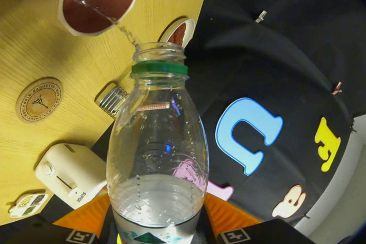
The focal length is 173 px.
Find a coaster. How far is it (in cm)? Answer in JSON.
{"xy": [40, 99], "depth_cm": 24.3}
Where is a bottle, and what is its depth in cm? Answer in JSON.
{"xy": [156, 154], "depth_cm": 8.7}
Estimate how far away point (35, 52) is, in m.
0.18
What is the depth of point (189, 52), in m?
0.76
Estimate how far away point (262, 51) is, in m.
0.74
